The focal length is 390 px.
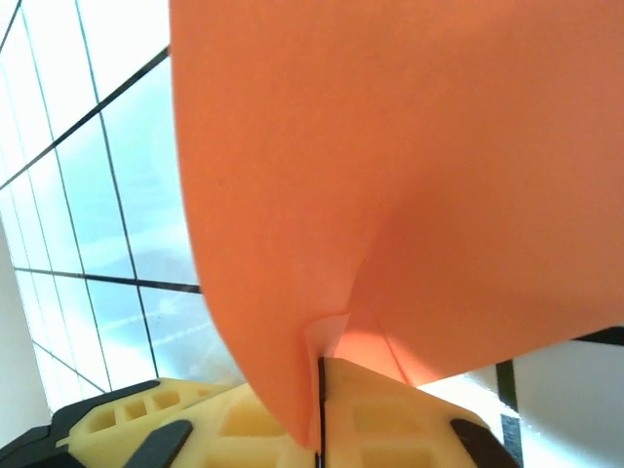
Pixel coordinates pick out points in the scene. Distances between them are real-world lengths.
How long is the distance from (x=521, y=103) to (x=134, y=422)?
0.159m

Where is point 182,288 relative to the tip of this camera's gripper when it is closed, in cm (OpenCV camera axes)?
(-6.4, -1.0, 9.2)

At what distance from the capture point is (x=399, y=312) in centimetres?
9.7

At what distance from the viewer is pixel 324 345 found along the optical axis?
0.091 meters

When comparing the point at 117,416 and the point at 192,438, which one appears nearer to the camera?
the point at 192,438

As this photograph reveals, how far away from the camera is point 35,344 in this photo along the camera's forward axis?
50.6 centimetres

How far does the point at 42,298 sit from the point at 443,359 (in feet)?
1.514

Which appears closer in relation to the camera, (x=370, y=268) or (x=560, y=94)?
(x=560, y=94)

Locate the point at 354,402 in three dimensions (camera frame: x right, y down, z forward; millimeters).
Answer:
(8, 30, 69)

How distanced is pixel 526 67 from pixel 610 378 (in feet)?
0.197

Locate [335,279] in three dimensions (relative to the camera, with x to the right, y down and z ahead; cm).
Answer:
(0.6, 1.0, 9.5)

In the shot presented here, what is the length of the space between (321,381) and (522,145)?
0.195ft

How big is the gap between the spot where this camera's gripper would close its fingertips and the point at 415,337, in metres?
0.026

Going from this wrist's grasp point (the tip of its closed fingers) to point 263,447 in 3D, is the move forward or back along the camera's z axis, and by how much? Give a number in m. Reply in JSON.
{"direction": "back", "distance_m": 0.036}

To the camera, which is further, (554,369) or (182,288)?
(182,288)

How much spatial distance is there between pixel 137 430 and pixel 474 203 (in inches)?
5.49

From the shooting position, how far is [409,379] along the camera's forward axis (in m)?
0.101

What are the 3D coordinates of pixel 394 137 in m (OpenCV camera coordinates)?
(0.019, -0.022, 0.086)

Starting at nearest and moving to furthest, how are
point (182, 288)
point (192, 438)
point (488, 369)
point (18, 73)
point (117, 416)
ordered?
point (192, 438), point (488, 369), point (117, 416), point (182, 288), point (18, 73)

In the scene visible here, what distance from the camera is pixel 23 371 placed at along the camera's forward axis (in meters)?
0.586

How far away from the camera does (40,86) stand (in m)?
0.276

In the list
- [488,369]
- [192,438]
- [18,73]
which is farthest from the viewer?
[18,73]

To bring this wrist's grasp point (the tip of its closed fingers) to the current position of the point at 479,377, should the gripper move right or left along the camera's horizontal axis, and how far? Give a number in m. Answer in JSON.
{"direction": "right", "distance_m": 0.038}

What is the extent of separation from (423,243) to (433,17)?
4.7 centimetres

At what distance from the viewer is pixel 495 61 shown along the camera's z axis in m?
0.070

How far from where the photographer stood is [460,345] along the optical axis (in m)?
0.089

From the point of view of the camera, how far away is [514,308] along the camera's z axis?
0.259 feet
